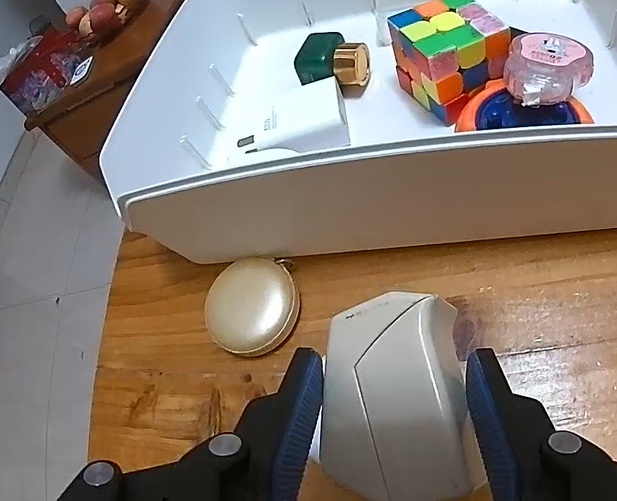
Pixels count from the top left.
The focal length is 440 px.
- Work out whether the gold cap at (354, 65) or the point at (234, 55) is the more distant one.
= point at (234, 55)
- In the actual world, the white charger at (298, 123) is how far from the white angular case at (394, 400)? [cm] Just the number.
= 18.6
- Where along the depth axis is the white angular case at (394, 400), counting from the camera? [cm] Just the number.
= 10.2
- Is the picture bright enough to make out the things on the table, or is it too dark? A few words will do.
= Bright enough, clearly lit
- From the viewpoint of this shot, is the gold round compact at (251, 318) under 33 cm away? (yes/no)
= yes
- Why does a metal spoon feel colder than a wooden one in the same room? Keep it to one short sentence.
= Metal conducts heat away from your hand faster than wood does.
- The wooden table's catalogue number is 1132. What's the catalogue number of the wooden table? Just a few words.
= Catalogue number 1132
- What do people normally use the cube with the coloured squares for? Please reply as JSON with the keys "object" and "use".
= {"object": "puzzle cube", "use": "twisting the sides to match the colours as a puzzle"}
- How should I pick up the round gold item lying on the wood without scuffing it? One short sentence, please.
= Hold it gently by its rim so the shiny top doesn't get scratched.
